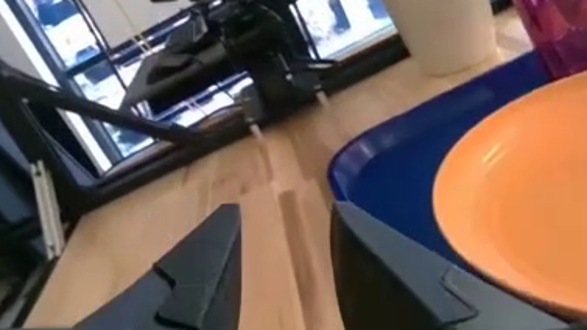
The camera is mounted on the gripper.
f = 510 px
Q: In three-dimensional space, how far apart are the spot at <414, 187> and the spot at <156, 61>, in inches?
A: 36.4 in
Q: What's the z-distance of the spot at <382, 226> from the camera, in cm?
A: 9.5 cm
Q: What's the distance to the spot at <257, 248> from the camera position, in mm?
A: 480 mm
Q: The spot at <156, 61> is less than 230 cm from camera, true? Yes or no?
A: yes
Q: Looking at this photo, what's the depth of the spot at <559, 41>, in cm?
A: 43.9 cm
